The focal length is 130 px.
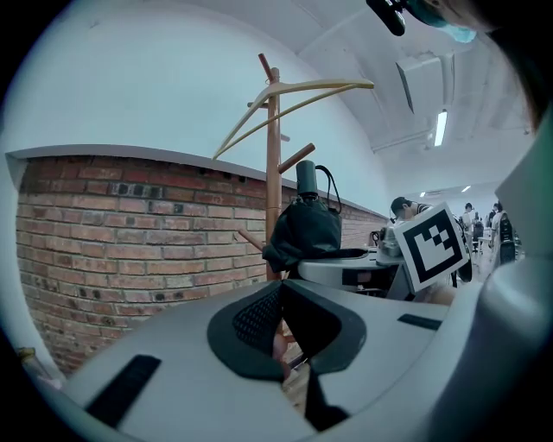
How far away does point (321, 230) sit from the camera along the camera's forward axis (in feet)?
0.532

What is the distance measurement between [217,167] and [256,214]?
0.962 feet

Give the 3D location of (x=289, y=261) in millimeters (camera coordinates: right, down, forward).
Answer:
(15, 56, 171)

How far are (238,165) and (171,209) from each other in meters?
0.321

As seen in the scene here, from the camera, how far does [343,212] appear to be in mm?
1262

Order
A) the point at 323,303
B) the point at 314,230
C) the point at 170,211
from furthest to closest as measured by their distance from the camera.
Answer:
the point at 170,211, the point at 314,230, the point at 323,303

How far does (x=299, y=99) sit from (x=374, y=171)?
1.993 metres

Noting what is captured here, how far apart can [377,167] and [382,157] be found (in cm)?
88.5

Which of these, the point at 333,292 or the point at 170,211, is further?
the point at 170,211

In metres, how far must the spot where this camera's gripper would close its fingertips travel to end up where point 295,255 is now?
0.063

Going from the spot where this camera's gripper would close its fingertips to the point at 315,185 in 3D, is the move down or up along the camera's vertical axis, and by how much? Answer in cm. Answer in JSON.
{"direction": "up", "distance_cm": 10.9}

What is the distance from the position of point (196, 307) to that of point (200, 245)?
1.683ft

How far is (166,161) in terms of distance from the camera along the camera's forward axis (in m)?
0.414

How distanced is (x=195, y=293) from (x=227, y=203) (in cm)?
42.5

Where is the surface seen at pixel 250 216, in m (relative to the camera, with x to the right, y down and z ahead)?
(-0.138, -0.018, 0.640)

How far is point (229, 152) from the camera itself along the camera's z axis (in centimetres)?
44.5

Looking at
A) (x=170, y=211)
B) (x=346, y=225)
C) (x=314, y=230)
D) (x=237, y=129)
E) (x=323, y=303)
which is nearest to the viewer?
(x=323, y=303)

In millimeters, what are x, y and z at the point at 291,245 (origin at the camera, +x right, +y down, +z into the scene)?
(19, 35, 176)

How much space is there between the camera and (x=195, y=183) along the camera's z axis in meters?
0.493

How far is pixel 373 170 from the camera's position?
1.934 m

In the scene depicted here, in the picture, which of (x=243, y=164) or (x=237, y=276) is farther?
(x=237, y=276)

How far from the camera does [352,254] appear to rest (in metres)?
0.184

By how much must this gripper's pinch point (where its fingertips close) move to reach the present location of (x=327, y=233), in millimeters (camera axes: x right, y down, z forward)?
(56, -36, 52)

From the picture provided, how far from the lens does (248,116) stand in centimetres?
30.6

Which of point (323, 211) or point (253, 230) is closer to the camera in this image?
point (323, 211)

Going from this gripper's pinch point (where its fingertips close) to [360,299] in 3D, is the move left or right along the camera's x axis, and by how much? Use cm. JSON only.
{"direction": "right", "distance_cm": 4.5}

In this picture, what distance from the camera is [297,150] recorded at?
689 mm
